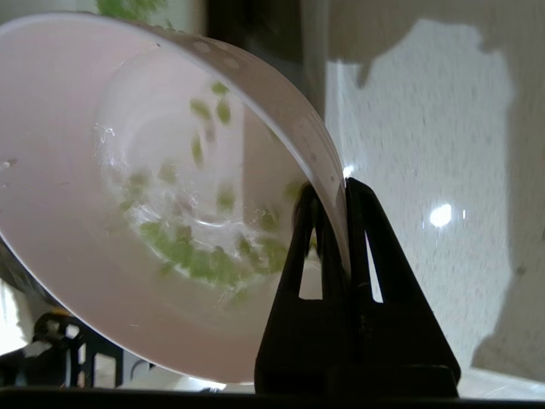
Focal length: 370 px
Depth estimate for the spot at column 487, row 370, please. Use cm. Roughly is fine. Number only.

36

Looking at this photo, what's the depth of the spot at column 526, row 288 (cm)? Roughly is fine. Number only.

33

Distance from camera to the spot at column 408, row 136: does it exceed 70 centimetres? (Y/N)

N

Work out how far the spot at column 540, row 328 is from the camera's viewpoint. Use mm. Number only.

331

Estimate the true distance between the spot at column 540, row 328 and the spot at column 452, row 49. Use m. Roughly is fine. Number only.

0.28

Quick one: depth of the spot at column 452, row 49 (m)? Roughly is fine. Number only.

0.29

